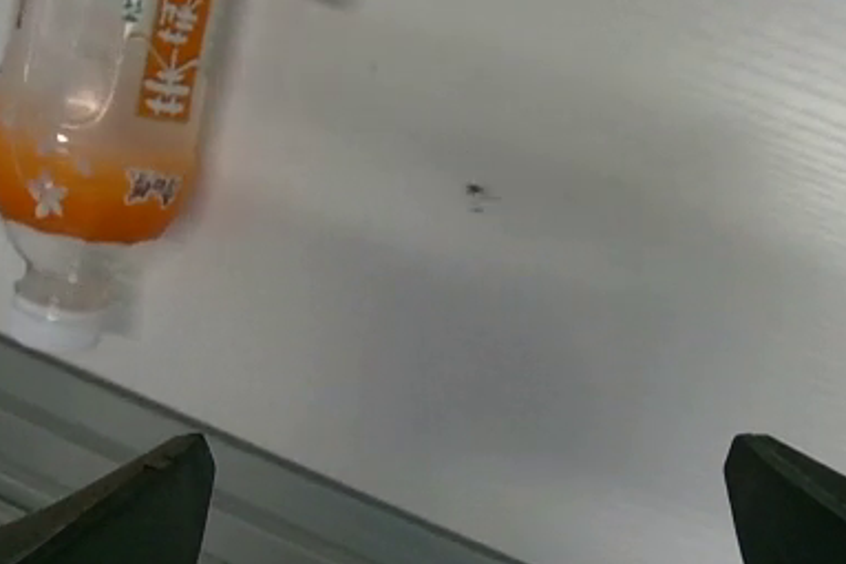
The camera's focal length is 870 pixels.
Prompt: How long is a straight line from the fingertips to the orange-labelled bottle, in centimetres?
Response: about 18.0 cm

